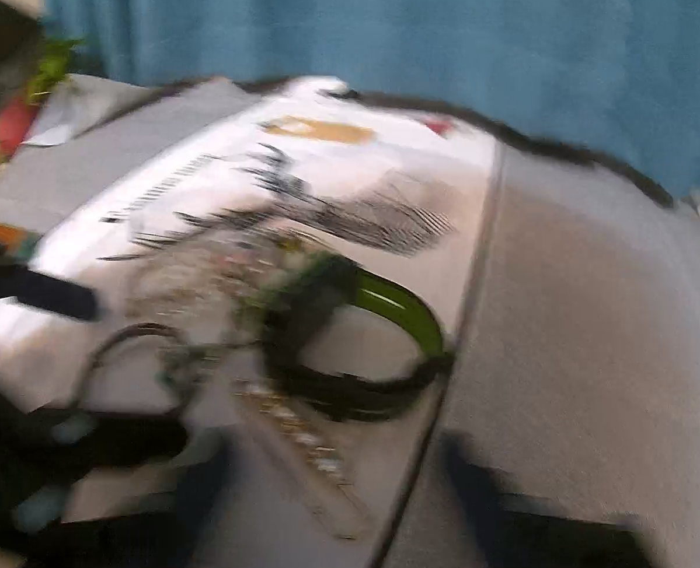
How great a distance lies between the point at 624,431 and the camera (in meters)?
0.118

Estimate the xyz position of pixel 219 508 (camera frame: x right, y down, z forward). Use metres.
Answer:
(-0.043, 0.073, 0.097)

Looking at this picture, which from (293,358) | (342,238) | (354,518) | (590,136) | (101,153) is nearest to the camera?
(354,518)

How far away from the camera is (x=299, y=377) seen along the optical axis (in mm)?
112

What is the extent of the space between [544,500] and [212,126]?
0.452m

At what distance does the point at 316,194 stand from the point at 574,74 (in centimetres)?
29.3

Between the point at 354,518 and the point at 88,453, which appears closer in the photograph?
the point at 88,453

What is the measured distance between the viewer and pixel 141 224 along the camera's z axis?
0.727 ft

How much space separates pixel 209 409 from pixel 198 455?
0.064 feet

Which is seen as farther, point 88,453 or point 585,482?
point 585,482

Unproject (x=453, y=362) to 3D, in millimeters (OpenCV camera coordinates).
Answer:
(44, 32, 146)

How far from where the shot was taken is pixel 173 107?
47.9 cm

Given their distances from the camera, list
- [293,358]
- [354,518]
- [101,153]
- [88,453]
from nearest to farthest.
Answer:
[88,453] → [354,518] → [293,358] → [101,153]

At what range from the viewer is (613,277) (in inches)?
7.86

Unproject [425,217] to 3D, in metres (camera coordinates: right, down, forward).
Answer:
(0.049, -0.044, 0.229)

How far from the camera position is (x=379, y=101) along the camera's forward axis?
45.1cm

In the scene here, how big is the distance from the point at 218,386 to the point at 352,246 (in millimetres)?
106

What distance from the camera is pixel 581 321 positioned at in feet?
0.548

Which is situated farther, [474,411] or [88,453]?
[474,411]

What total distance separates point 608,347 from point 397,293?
12.1cm

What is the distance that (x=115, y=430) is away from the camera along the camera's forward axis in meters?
0.078

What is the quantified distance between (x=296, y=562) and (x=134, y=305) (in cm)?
14.5

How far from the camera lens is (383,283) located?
0.149 metres
